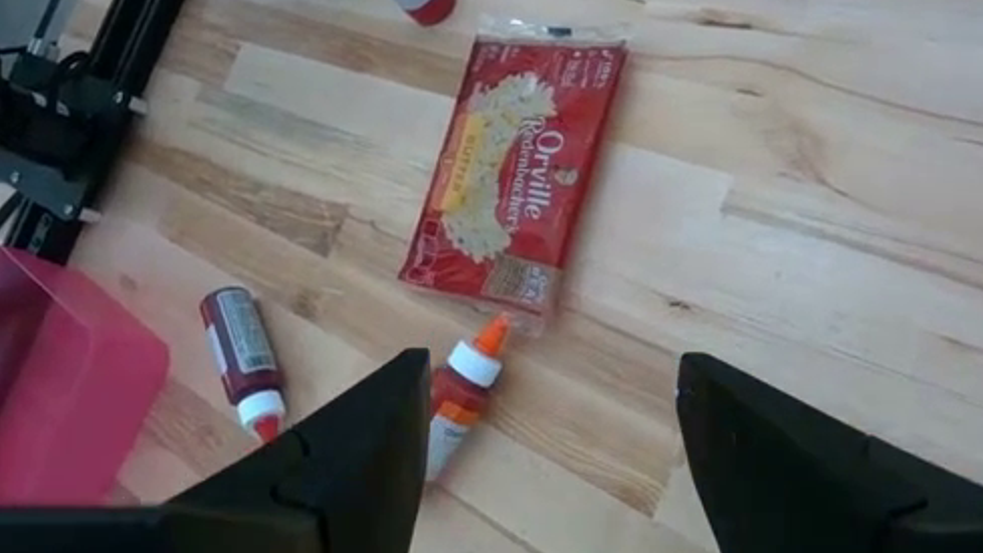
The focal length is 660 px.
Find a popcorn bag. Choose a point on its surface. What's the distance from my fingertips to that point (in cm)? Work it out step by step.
Where the fingertips would meet: at (559, 378), depth ≈ 10.9 cm
Popcorn bag: at (521, 157), depth ≈ 38.0 cm
Ahead = object depth - fingertip depth = 38.0 - 10.9 = 27.1 cm
Right of the fingertips ≈ 0.4 cm
Down from the fingertips ≈ -8.1 cm
Distance = sqrt(ahead^2 + right^2 + down^2) = sqrt(27.1^2 + 0.4^2 + (-8.1)^2) = 28.3 cm
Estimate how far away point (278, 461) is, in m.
0.068
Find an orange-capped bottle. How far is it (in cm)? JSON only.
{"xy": [461, 397], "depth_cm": 34.8}
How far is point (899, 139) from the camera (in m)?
0.307
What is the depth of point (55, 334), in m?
0.567
